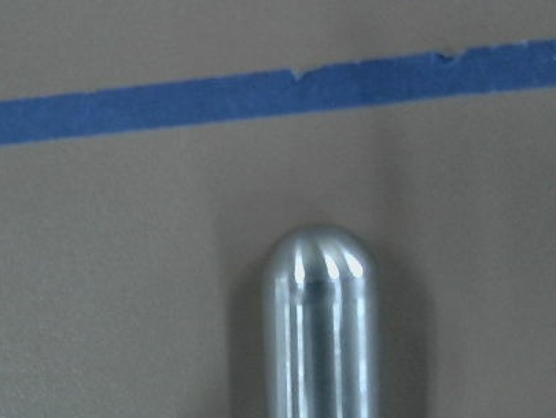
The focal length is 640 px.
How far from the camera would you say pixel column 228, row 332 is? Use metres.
Looks like 0.149 m.
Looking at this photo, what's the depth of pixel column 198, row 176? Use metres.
Approximately 0.143 m.
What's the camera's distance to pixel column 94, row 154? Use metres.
About 0.143 m.
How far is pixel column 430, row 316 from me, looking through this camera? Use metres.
It's about 0.146 m away.
